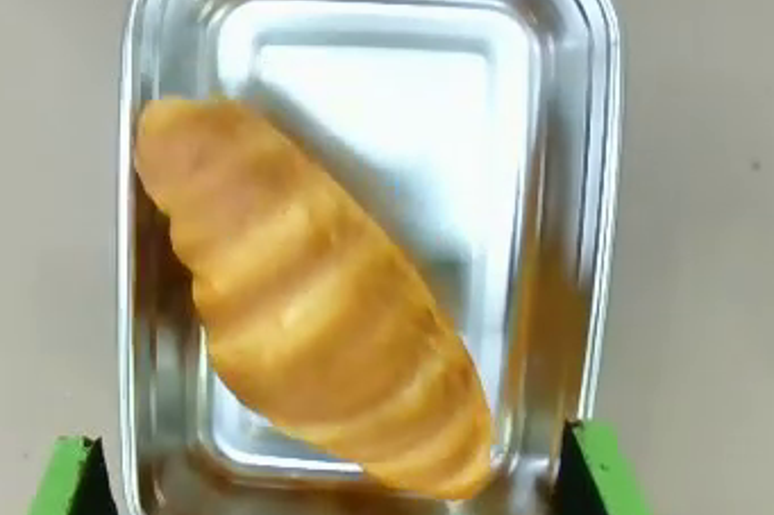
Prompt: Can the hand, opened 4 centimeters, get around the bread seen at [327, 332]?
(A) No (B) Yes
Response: A

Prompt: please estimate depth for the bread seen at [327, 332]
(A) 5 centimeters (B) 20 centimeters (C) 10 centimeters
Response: B

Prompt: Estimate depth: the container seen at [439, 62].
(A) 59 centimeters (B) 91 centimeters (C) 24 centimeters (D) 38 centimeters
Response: C

